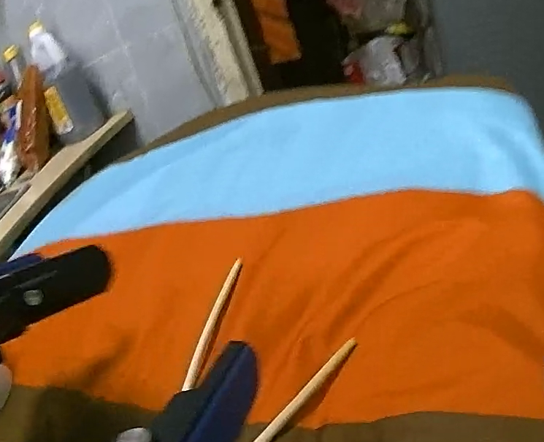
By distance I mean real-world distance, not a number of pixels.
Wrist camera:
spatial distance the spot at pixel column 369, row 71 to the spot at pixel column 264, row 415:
1.539 metres
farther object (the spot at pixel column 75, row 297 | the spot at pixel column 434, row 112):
The spot at pixel column 434, row 112
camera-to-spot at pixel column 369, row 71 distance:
1.550 metres
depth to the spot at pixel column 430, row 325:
0.194 metres
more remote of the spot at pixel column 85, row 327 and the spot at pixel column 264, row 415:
The spot at pixel column 85, row 327
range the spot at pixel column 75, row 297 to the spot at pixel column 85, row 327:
0.162 metres
